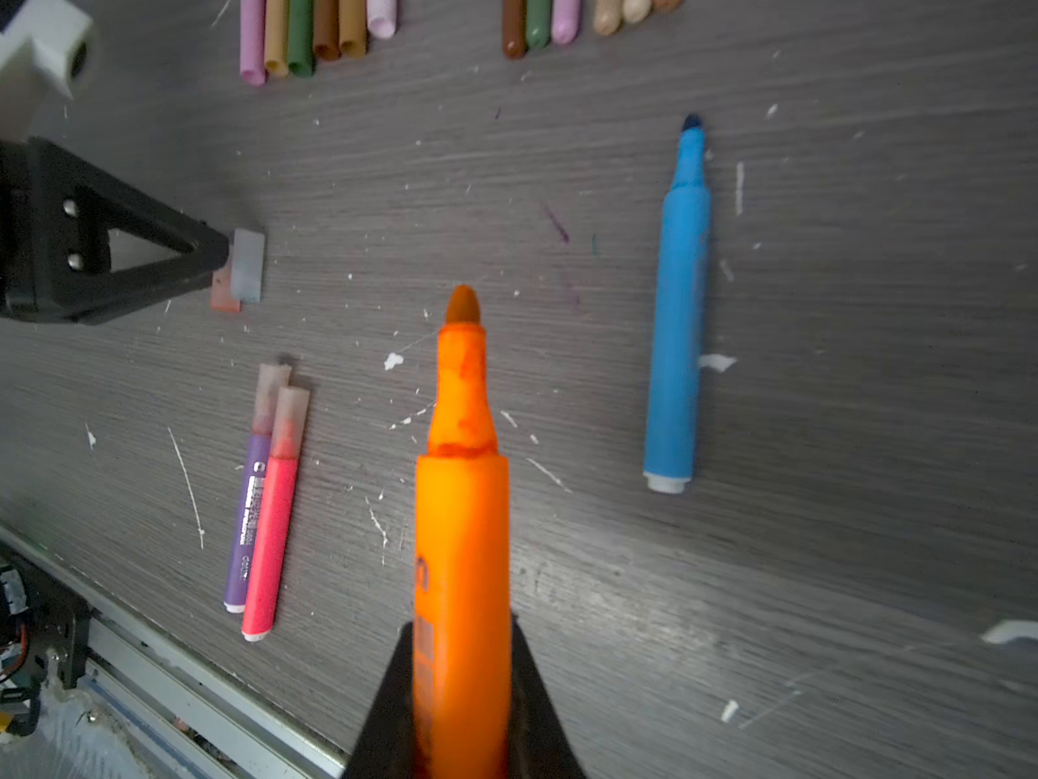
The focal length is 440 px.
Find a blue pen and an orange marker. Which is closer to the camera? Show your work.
Blue pen: at (689, 204), depth ≈ 14.7 cm
Orange marker: at (464, 628), depth ≈ 5.9 cm
Comparison: 5.9 < 14.7
Closer to the camera: orange marker
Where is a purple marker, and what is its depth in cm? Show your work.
Pixel: (274, 374)
Opposite edges: (228, 610), (275, 366)
Apparent size = √((275 - 228)² + (610 - 366)²) = 248 px
Actual size ≈ 13.1 cm
Depth = focal length × actual size / apparent size = 440 × 13.1 / 248 = 23.2 cm
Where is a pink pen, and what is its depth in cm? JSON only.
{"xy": [252, 50], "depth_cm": 24.2}
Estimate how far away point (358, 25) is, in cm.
21.1
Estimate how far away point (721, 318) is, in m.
0.155
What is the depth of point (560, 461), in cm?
17.8
